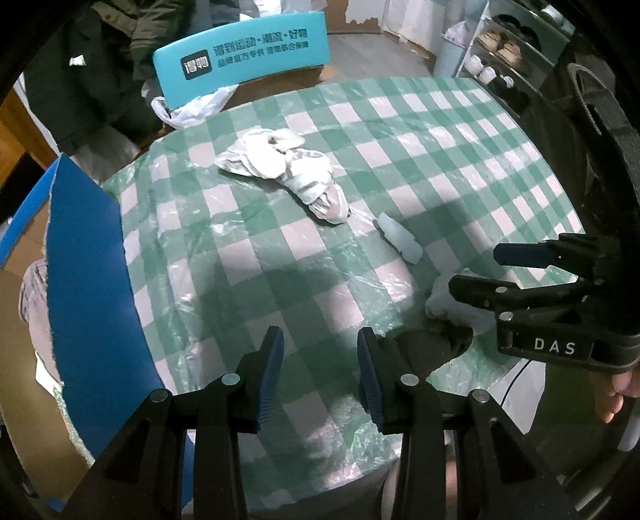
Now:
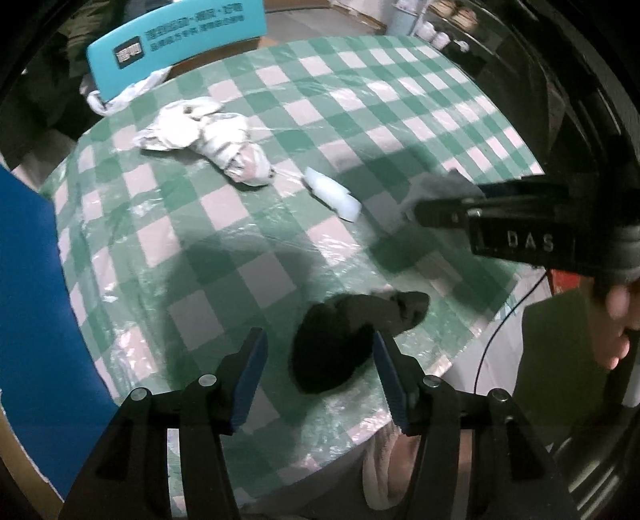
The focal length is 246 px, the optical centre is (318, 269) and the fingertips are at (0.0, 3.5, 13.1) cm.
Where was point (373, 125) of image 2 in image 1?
[434, 172]
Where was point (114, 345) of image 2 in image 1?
[186, 350]
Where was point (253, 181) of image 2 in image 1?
[334, 220]
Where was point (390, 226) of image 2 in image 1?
[445, 272]
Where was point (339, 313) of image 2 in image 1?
[399, 345]
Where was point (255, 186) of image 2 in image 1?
[334, 223]
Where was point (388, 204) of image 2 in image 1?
[445, 250]
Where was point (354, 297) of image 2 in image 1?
[411, 331]
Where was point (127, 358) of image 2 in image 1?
[199, 364]
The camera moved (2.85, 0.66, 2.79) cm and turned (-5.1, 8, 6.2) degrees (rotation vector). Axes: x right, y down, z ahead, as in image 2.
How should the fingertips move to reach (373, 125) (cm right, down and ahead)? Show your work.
Match in image 1: (434, 172)
Lens distortion: too large to triangulate
Estimated depth ≈ 23.1 cm
Right of the camera ≈ 6.0 cm
Down from the camera ≈ -15.8 cm
From the fingertips = (right, down, depth) − fingertips = (6.0, -15.8, 23.1) − (0.0, 3.5, 13.1) = (6.0, -19.3, 10.0) cm
Is that point where the fingertips would close? no
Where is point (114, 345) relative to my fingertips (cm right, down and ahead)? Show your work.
Match in image 1: (186, 350)
Lens distortion: too large to triangulate
Estimated depth ≈ 12.6 cm
Right of the camera ≈ -14.8 cm
Down from the camera ≈ 5.5 cm
From the fingertips = (right, down, depth) − fingertips = (-14.8, 5.5, 12.6) − (0.0, 3.5, 13.1) = (-14.8, 2.0, -0.5) cm
Is that point where the fingertips would close? no
